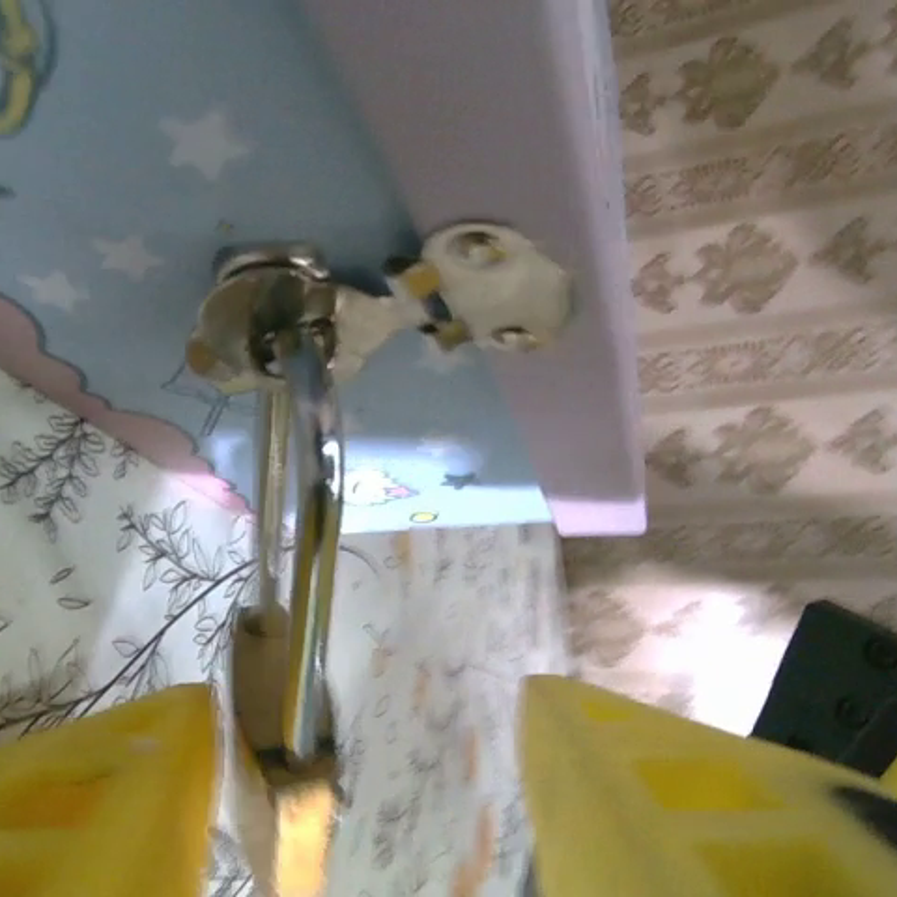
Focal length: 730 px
| Cam-frame TCP up/down to face the cartoon tin at (128, 169) | Up |
| the cartoon tin at (128, 169) offset from gripper (L/R) | 0.020m left |
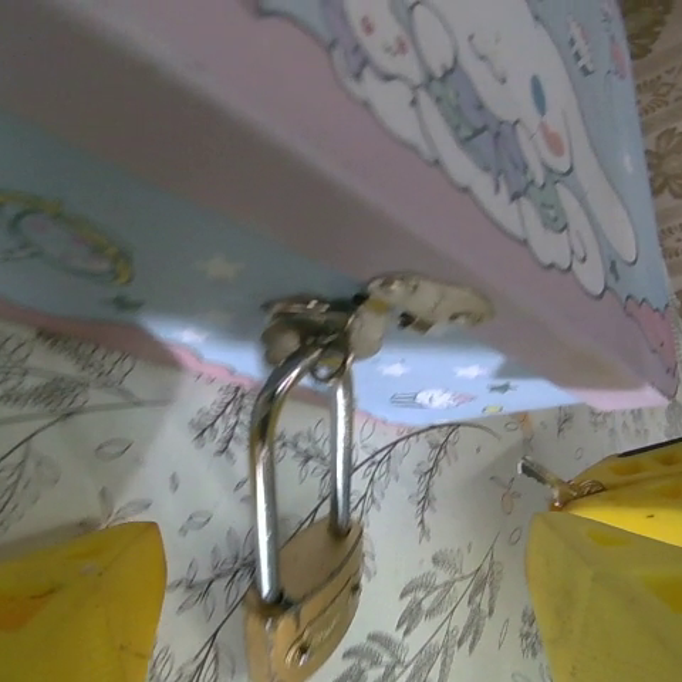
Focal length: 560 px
| Cam-frame TCP up/down to face the tin at (90, 171) | Up |
| the padlock at (309, 615) offset from gripper (L/R) | 0.007m left |
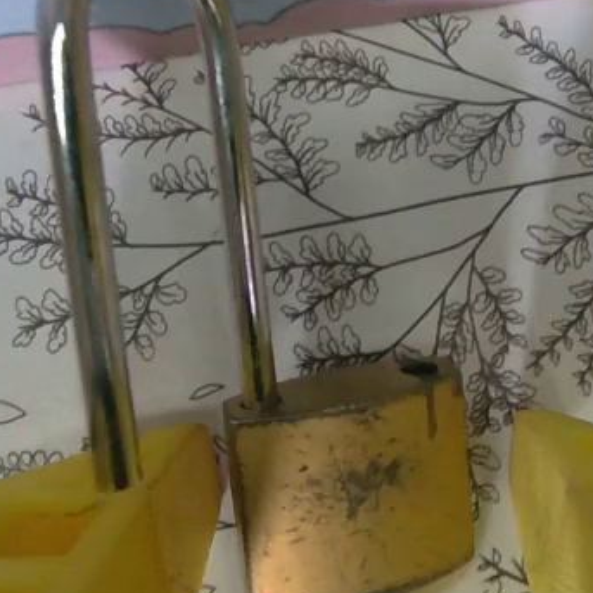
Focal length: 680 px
| Cam-frame TCP up/down to face the shackle at (85, 220) | Up |
| the shackle at (85, 220) offset from gripper (L/R) | 0.026m left |
